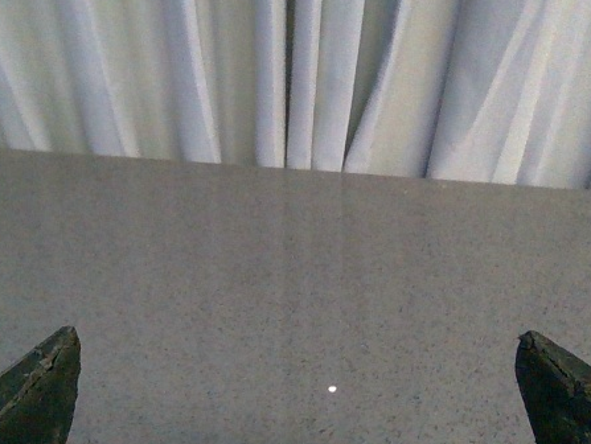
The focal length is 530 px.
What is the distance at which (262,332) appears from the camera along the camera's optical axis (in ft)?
1.42

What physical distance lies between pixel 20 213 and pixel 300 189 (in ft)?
1.08

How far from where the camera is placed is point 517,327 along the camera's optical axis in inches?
17.41

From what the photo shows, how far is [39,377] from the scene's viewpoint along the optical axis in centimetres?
7.9

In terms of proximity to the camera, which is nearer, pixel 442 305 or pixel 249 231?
pixel 442 305

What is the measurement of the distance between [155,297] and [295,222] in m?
0.18

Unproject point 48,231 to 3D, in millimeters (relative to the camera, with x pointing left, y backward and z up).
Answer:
(269, -553, -11)

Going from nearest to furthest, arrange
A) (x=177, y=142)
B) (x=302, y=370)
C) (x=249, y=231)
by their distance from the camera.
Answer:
(x=302, y=370) < (x=249, y=231) < (x=177, y=142)

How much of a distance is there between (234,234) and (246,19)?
0.26 metres

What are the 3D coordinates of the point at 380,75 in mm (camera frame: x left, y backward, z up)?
(-93, -595, 162)

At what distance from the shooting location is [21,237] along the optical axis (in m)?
0.55

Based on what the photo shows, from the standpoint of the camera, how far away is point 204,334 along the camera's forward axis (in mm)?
428

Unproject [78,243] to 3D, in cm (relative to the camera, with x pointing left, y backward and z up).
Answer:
(22.7, -53.5, -2.3)

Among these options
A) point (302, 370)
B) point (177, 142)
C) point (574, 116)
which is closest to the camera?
point (302, 370)

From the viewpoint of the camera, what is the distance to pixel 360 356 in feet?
1.35

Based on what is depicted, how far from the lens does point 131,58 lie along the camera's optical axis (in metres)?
0.67

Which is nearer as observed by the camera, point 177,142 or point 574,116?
point 574,116

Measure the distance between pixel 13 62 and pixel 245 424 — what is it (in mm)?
573

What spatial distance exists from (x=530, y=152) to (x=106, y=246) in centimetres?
48.7

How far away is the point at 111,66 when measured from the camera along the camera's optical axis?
0.66 meters

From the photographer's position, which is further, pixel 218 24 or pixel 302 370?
pixel 218 24

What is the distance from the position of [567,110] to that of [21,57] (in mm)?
669

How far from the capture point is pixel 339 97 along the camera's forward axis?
621 mm
